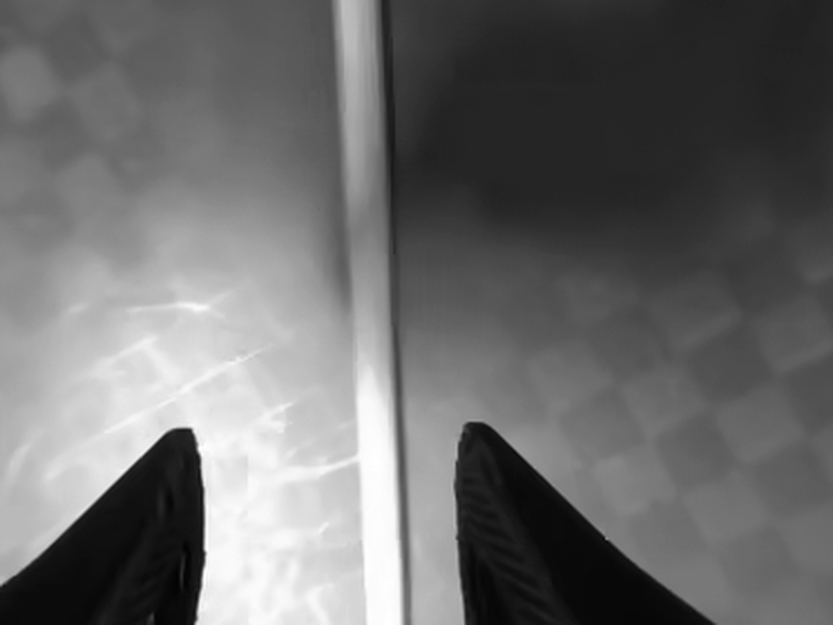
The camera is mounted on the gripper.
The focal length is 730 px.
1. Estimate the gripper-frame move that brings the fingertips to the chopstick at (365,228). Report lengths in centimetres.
Right 1.0 centimeters, then up 1.4 centimeters, then forward 5.1 centimeters
